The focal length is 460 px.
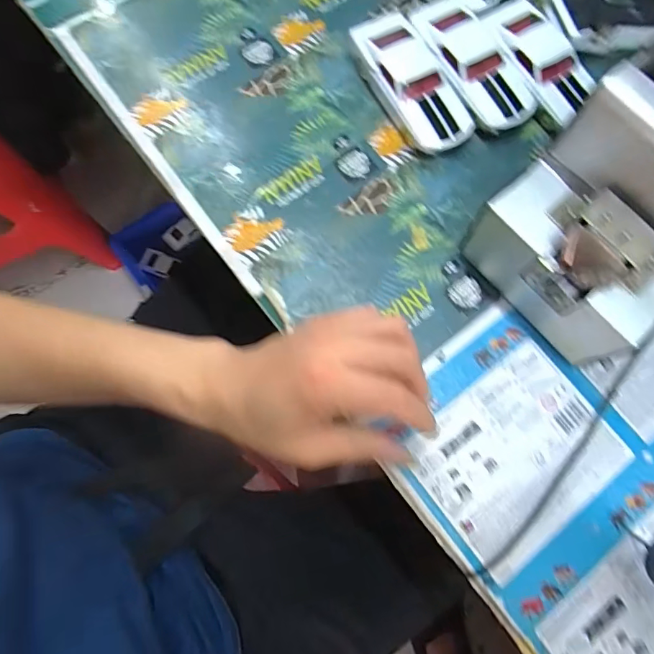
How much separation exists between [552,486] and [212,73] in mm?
431

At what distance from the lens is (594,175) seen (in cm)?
26.8

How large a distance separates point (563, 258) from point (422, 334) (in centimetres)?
11.3

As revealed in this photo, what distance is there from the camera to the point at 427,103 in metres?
0.364

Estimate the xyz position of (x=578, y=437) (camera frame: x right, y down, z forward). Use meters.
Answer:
(0.181, 0.079, 0.325)

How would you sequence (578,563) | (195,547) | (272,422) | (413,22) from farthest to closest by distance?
1. (195,547)
2. (413,22)
3. (578,563)
4. (272,422)

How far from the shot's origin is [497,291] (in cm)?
35.4

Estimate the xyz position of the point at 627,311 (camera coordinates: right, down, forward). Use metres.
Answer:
(0.179, -0.009, 0.264)

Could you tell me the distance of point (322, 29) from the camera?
0.411m

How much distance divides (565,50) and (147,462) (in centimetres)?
53.1

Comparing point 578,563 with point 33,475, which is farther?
point 33,475

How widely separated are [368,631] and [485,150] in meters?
0.452

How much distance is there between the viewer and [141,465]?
0.475m

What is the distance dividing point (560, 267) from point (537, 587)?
21.0 centimetres

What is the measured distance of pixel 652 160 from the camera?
236 millimetres

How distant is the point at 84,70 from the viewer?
0.408m

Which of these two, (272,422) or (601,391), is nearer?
(272,422)

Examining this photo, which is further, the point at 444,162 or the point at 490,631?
the point at 490,631

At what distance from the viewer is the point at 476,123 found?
367 millimetres

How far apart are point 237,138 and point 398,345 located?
239 mm

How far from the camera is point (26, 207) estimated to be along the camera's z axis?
890 mm

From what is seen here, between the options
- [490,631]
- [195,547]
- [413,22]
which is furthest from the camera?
[490,631]

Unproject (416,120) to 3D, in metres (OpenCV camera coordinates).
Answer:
(0.073, -0.167, 0.362)
